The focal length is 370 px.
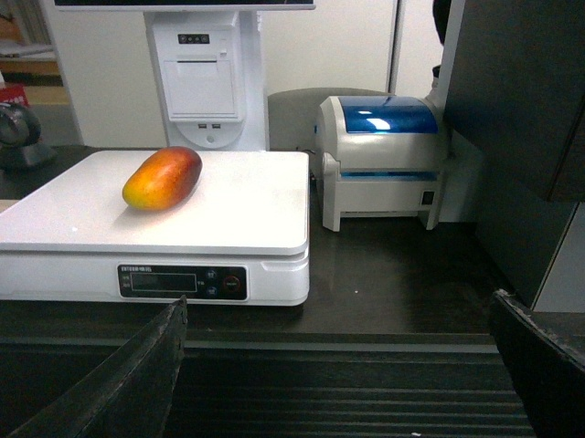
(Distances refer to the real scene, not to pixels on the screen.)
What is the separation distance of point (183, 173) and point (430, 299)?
320mm

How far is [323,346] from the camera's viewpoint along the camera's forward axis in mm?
391

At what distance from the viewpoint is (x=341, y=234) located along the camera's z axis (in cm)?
55.3

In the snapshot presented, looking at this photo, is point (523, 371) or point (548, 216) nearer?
point (523, 371)

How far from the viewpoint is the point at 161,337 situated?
0.272 feet

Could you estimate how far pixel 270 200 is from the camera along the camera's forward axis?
45.2 cm

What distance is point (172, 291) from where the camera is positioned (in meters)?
0.375

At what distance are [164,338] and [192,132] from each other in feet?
2.030

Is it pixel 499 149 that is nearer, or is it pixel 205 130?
pixel 499 149

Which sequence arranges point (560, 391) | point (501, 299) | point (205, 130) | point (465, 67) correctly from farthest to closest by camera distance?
point (205, 130) > point (465, 67) > point (501, 299) > point (560, 391)

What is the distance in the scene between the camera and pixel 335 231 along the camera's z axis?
0.560 m

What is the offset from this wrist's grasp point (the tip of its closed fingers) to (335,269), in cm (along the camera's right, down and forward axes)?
(3.9, 3.2, 37.7)

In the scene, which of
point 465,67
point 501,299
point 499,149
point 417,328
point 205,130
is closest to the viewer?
point 501,299

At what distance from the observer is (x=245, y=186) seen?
0.485 metres

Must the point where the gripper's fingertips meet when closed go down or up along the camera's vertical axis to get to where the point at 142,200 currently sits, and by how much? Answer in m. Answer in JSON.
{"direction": "up", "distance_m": 0.052}

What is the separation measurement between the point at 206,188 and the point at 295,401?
0.285 m

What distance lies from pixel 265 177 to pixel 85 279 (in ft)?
0.828

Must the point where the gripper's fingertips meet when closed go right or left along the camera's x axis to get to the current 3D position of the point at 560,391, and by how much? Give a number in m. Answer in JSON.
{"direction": "right", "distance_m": 0.044}

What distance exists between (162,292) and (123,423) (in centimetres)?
32.5

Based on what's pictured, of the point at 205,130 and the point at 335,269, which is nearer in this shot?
the point at 335,269

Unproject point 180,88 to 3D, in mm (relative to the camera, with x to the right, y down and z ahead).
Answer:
(-190, -224, 591)

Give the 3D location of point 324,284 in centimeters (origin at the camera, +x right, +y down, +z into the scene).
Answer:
(3.2, 7.0, 45.2)

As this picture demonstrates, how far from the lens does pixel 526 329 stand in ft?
0.276

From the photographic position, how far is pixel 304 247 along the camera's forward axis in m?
0.373

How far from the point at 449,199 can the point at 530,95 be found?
0.259 m

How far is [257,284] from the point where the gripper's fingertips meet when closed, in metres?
0.281

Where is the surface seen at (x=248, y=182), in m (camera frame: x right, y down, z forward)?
(-0.069, -0.062, 0.501)
